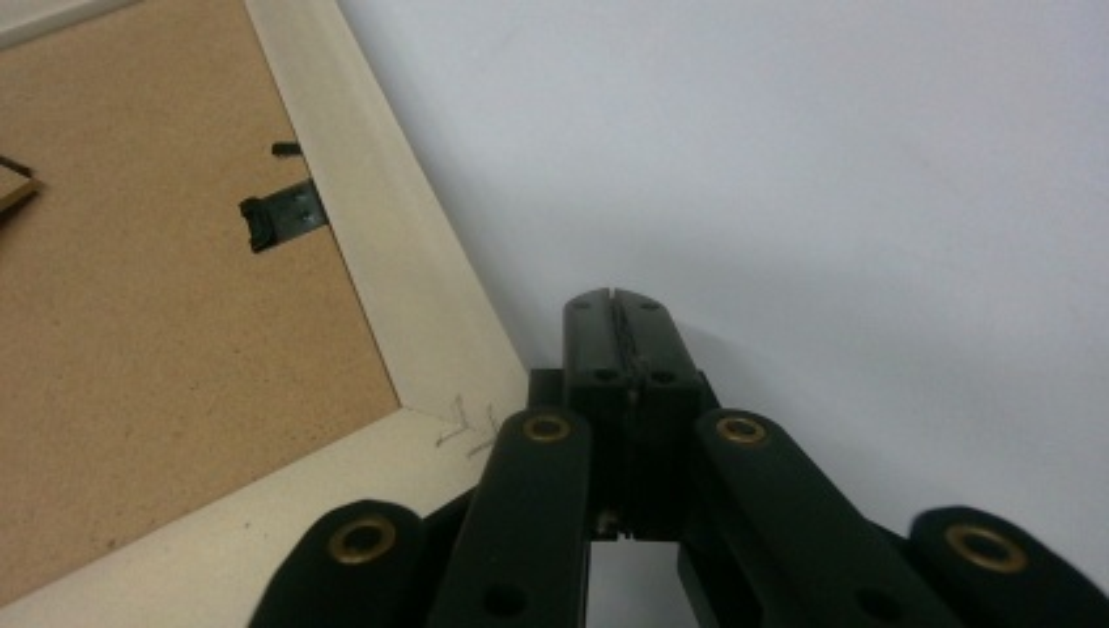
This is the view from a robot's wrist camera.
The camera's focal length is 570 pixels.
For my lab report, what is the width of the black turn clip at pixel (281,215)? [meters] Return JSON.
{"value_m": 0.019}
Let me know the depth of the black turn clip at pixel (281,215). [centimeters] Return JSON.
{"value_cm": 15.2}
